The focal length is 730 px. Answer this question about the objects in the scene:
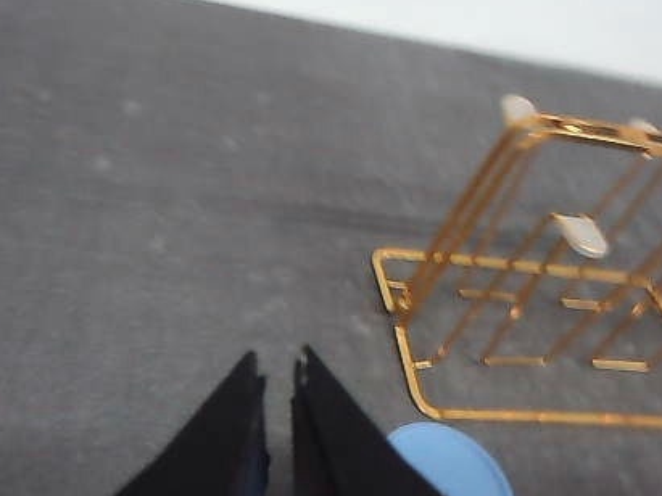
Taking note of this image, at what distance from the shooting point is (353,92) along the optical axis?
0.662m

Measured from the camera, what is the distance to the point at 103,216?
0.466 meters

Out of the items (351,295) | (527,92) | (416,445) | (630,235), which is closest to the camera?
(416,445)

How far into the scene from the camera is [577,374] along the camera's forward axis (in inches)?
19.87

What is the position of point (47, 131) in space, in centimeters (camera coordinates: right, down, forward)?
(-20.1, -8.3, 50.3)

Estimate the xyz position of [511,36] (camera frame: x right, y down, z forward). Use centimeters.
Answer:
(19.2, -22.6, 78.5)

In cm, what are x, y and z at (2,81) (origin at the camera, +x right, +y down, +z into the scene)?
(-24.4, -12.4, 52.3)

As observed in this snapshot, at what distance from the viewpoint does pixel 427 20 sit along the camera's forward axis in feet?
2.479

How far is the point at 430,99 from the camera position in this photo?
696 millimetres

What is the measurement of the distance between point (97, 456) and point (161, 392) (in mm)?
48

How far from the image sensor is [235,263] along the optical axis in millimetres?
476

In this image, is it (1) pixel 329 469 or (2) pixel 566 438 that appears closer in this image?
(1) pixel 329 469

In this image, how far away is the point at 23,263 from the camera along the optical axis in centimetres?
42.2

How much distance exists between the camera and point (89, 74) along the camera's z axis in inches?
22.05

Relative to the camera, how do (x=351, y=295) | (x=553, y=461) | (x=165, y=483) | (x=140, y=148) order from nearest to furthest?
(x=165, y=483), (x=553, y=461), (x=351, y=295), (x=140, y=148)

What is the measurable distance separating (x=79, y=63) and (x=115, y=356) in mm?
278

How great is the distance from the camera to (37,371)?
37.9cm

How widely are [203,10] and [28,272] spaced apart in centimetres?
36.3

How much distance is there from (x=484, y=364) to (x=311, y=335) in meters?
0.115

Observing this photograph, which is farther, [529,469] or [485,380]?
[485,380]

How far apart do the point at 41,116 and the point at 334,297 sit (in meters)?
0.247

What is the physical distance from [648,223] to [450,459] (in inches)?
17.36
